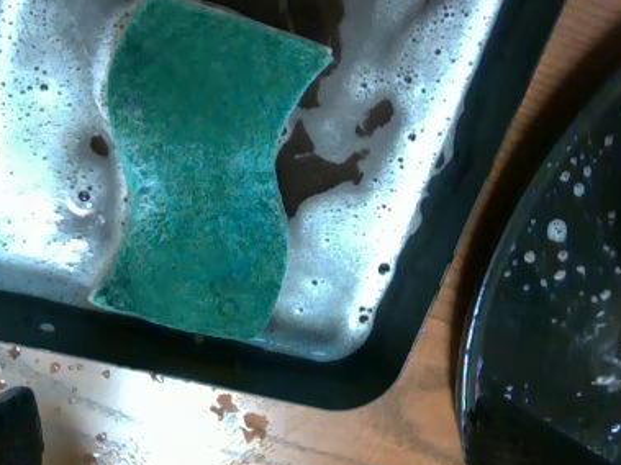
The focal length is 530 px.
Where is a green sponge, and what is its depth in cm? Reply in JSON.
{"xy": [212, 74], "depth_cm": 18.1}
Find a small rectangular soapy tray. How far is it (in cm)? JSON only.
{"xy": [333, 383], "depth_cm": 22.4}
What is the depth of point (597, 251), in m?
0.25
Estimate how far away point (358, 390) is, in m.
0.22
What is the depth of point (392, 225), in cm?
22.7
